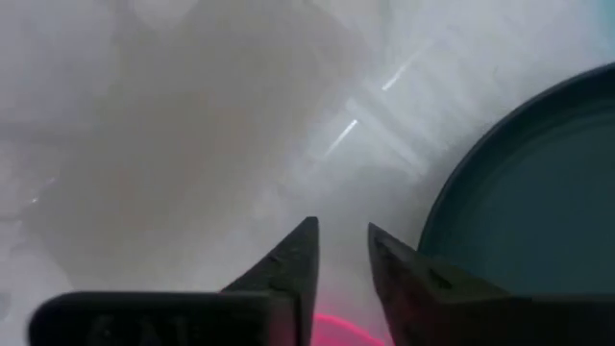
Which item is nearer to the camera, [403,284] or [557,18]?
[403,284]

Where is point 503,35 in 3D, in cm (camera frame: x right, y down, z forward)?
(9.3, -6.7, 14.8)

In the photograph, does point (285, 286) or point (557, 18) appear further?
point (557, 18)

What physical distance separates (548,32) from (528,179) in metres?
0.070

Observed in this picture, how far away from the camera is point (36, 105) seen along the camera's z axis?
20.5cm

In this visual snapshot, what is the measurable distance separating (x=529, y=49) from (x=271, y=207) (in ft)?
0.487

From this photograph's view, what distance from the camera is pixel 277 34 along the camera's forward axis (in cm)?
17.3

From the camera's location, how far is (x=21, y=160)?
8.08 inches

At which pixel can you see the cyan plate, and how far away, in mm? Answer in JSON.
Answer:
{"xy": [519, 221], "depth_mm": 144}

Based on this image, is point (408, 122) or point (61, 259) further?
point (61, 259)

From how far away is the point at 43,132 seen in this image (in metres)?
0.203

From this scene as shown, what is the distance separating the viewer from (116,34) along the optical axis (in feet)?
0.639

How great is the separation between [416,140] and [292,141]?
0.064 m

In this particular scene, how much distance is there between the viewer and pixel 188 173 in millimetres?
179

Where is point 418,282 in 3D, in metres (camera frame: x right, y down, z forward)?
(0.023, 0.023, 0.065)

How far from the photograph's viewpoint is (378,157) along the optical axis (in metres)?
0.158

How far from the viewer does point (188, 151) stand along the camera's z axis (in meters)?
0.180

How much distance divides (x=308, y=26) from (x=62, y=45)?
0.544ft
